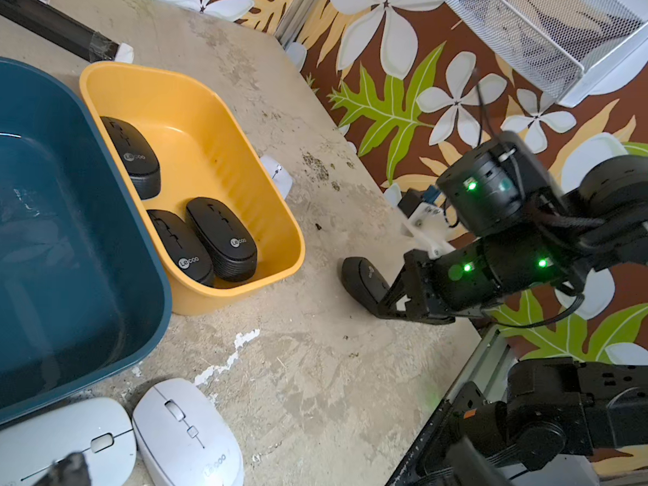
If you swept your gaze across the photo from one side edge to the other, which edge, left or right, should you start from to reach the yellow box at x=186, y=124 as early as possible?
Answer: left
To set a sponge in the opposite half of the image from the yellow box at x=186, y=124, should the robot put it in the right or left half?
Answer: right
